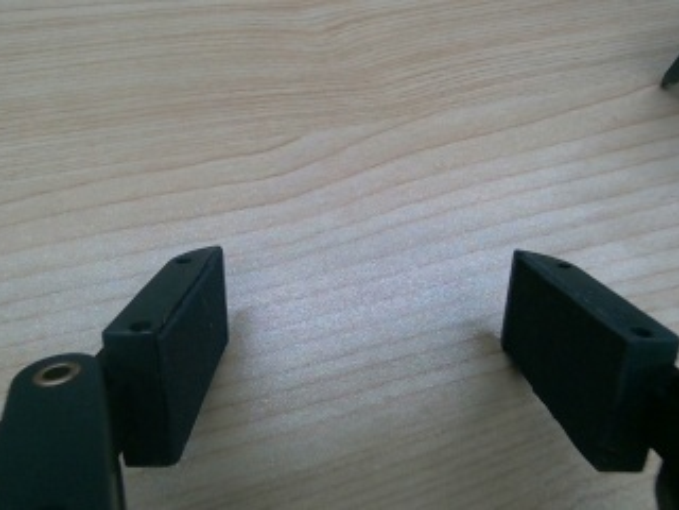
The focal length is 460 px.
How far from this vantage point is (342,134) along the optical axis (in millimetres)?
139

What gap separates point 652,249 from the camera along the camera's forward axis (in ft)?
0.406

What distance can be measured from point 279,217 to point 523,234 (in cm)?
6.5

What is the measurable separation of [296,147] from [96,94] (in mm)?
68

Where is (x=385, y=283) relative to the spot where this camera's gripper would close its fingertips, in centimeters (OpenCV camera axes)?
(0.6, 0.0, 0.2)

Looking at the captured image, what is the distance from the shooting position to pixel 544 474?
0.096 m

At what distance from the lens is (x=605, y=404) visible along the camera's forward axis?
0.223ft

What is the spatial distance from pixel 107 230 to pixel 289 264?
0.163 feet

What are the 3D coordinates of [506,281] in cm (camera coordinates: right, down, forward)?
(4.2, 0.7, 11.8)

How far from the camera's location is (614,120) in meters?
0.146

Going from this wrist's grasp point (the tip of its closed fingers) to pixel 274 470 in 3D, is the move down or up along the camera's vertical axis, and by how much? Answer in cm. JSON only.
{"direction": "down", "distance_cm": 3.7}

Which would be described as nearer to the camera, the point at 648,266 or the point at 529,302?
the point at 529,302

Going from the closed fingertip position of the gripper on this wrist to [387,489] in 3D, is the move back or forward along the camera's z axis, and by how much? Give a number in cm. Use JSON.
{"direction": "back", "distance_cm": 2.1}

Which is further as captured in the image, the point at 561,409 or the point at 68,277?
the point at 68,277

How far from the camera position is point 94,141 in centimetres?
13.4

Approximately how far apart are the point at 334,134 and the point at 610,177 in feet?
0.266

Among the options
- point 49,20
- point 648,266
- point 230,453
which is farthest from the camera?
point 49,20

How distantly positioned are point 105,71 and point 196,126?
0.042 meters

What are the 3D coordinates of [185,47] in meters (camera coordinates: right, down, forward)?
(-0.053, -0.071, 0.156)

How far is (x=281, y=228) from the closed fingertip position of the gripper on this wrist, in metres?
0.027

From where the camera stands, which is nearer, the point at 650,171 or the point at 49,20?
the point at 650,171

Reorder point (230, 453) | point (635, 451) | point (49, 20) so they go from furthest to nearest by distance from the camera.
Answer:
1. point (49, 20)
2. point (230, 453)
3. point (635, 451)

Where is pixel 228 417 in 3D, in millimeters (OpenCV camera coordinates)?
(-24, 35, 98)

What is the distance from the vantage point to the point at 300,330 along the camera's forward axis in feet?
0.357

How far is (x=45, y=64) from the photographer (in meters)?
0.149

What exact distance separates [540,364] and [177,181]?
0.101m

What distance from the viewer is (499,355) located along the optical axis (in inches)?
4.25
